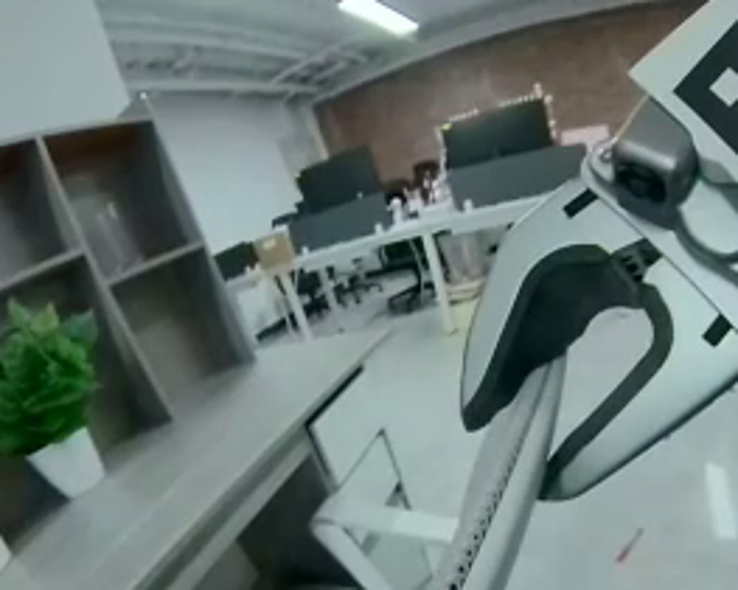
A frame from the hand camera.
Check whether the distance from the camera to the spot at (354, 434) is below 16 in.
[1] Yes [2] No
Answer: 2
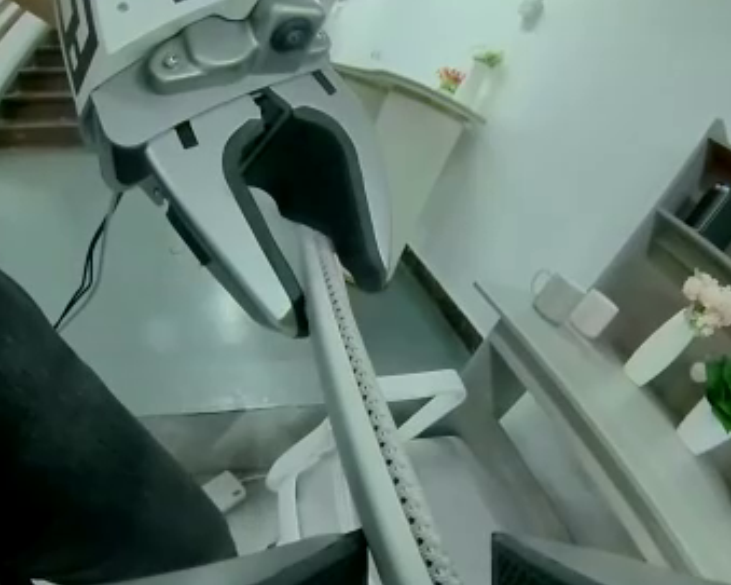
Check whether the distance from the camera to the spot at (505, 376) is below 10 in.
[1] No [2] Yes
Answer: 1
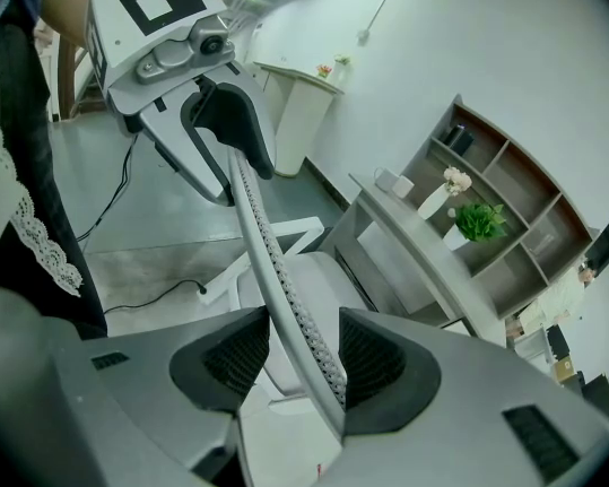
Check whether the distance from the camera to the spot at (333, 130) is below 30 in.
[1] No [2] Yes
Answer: 1
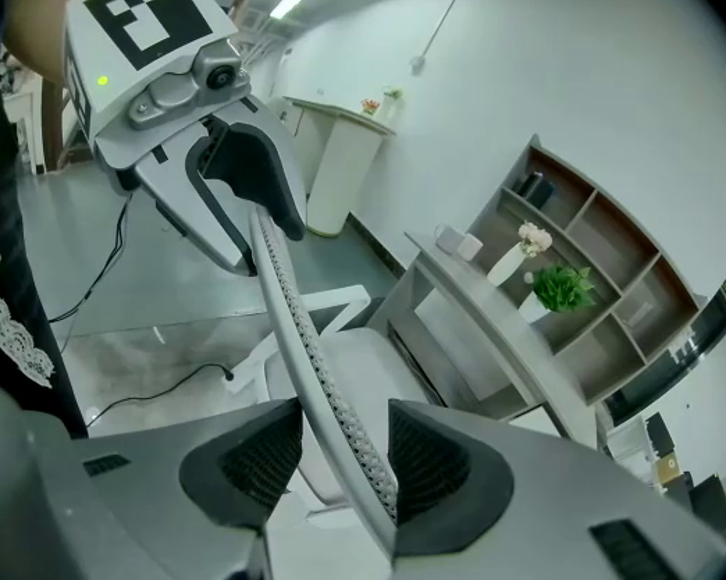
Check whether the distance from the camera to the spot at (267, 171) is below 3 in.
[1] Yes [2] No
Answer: 2
